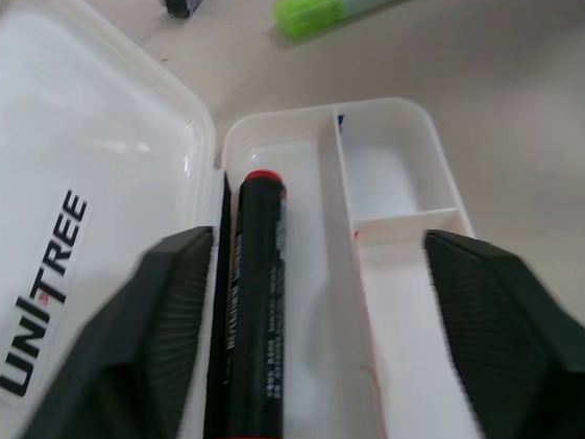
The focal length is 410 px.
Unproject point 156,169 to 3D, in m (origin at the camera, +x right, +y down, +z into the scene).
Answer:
(-0.049, -0.018, 0.150)

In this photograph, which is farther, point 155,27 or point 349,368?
point 155,27

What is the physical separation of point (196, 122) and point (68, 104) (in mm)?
55

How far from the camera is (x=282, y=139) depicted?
0.614 ft

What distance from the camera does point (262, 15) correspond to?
0.266 meters

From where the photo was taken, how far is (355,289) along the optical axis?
0.141 meters

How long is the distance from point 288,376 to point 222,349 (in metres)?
0.023

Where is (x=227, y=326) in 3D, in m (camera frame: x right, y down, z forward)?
(-0.021, 0.034, 0.133)

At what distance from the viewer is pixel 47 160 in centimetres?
11.5

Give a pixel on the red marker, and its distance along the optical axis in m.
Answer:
(252, 307), 0.132 m

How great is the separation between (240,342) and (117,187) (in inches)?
2.49

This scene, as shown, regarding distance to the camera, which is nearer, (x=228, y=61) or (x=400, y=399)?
(x=400, y=399)

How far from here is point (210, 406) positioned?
0.120m

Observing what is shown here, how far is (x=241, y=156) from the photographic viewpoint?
182mm

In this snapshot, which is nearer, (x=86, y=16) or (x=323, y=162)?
(x=86, y=16)

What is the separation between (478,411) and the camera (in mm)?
77

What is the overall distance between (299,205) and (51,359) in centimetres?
10.1

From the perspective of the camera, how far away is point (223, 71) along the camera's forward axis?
237mm
